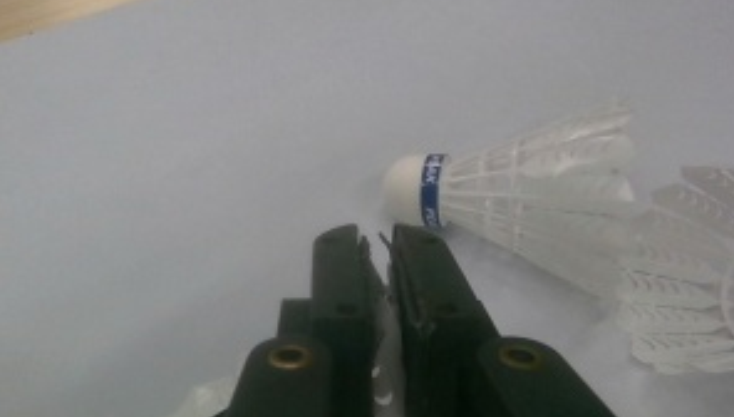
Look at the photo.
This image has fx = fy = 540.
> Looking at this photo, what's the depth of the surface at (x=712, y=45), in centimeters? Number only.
28.6
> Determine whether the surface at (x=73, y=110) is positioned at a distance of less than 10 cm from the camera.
No
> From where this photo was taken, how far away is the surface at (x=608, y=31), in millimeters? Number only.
291
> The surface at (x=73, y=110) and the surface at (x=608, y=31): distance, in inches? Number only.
10.5
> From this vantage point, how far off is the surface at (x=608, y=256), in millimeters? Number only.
159
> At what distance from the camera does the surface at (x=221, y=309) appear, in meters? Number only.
0.177
